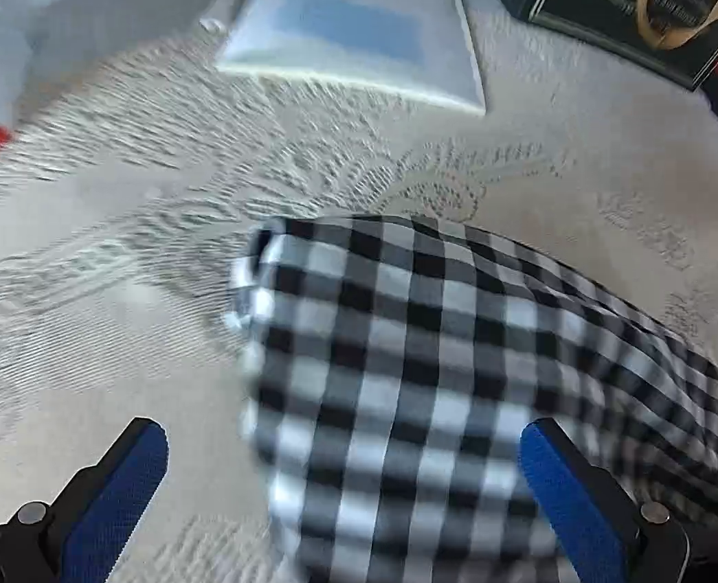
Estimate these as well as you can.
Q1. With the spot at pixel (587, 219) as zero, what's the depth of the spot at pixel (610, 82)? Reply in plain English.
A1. Measured from the camera, the spot at pixel (610, 82) sits behind the spot at pixel (587, 219) by 8.9 cm.

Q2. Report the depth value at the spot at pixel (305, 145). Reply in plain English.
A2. Looking through the camera, the spot at pixel (305, 145) is about 25.3 cm away.

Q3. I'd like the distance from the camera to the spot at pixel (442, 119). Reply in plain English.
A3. Measured from the camera, the spot at pixel (442, 119) is 28.5 cm away.

